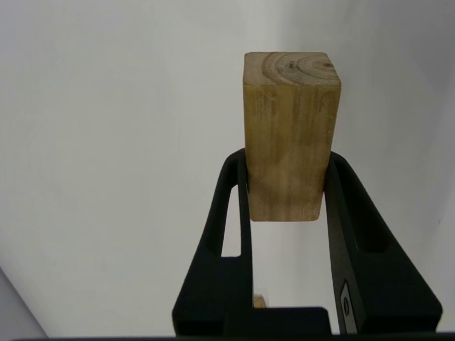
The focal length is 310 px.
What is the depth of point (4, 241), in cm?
34.1
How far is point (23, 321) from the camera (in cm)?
41.6
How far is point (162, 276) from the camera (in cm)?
32.0
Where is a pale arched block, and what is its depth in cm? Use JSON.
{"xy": [291, 116], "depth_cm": 9.9}
